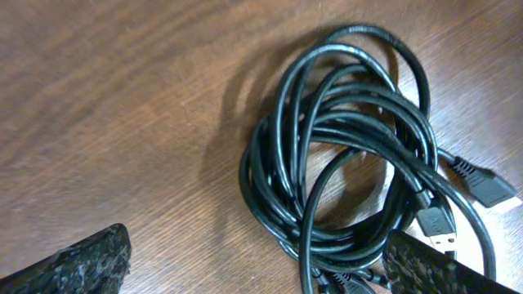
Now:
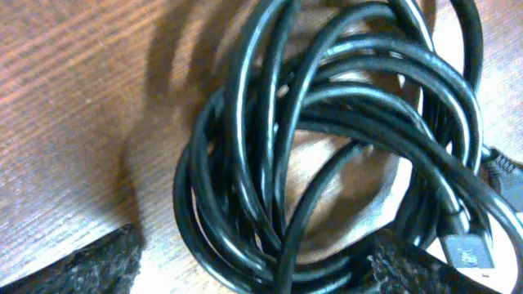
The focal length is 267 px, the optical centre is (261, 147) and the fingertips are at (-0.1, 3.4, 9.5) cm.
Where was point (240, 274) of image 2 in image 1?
[279, 227]
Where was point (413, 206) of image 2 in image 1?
[395, 194]
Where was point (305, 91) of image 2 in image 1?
[314, 116]
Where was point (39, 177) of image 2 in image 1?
[158, 170]
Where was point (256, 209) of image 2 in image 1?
[288, 185]
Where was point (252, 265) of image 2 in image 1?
[286, 220]
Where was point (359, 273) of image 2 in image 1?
[359, 241]
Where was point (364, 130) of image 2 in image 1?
[355, 139]
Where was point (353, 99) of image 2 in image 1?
[346, 120]
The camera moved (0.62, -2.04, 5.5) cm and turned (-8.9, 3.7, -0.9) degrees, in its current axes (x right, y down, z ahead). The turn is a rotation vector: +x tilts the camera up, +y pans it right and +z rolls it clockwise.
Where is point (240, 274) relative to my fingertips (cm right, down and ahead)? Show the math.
Same point in image 1: (279, 227)
Lens distortion: small
With the camera's turn undone = (279, 227) rotated by (8.9, -3.7, 0.9) degrees = (260, 183)
Parallax in y = 183 - 274 = -91 px
Pixels from centre = 183 - 147 = 36 px
Depth = (focal length × move down - pixels from centre × move ahead) / parallax = (267 × (-2.04) - 36 × 5.5) / (-91) = (-544.68 - 198) / (-91) = -742.68 / (-91) = 8.2 cm
Right of the camera = (x - centre x) × depth / focal length = (240 - 261) × 8.2 / 267 = -0.6 cm
Down from the camera = (y - centre y) × depth / focal length = (274 - 147) × 8.2 / 267 = 3.9 cm
From the fingertips = (right, down, depth) - fingertips = (-0.6, 3.9, 8.2) - (-0.1, 3.4, 9.5) = (-0.5, 0.5, -1.3) cm
Is that point where the fingertips would close? yes
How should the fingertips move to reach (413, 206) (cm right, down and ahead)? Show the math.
Same point in image 1: (395, 194)
Lens distortion: small
With the camera's turn undone = (395, 194) rotated by (8.9, -3.7, 0.9) degrees = (372, 153)
Parallax in y = 153 - 206 = -53 px
Pixels from centre = 153 - 147 = 6 px
Depth = (focal length × move down - pixels from centre × move ahead) / parallax = (267 × (-2.04) - 6 × 5.5) / (-53) = (-544.68 - 33) / (-53) = -577.68 / (-53) = 10.9 cm
Right of the camera = (x - centre x) × depth / focal length = (413 - 261) × 10.9 / 267 = 6.2 cm
Down from the camera = (y - centre y) × depth / focal length = (206 - 147) × 10.9 / 267 = 2.4 cm
From the fingertips = (right, down, depth) - fingertips = (6.2, 2.4, 10.9) - (-0.1, 3.4, 9.5) = (6.3, -1.0, 1.4) cm
Is that point where the fingertips would close? no
